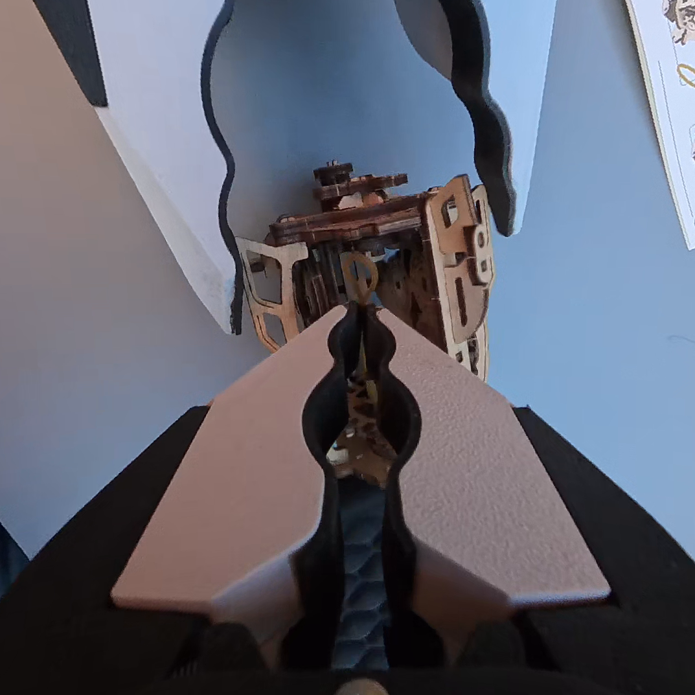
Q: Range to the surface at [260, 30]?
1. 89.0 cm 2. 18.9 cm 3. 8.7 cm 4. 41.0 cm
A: 2.
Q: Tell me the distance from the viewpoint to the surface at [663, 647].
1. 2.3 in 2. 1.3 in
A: 1.
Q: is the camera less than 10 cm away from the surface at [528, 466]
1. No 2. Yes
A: 2.
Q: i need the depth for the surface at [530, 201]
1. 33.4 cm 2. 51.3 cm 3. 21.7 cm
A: 3.
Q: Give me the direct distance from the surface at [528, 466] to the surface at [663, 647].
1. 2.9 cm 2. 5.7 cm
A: 1.
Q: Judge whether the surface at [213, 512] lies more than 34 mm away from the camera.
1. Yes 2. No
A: 1.
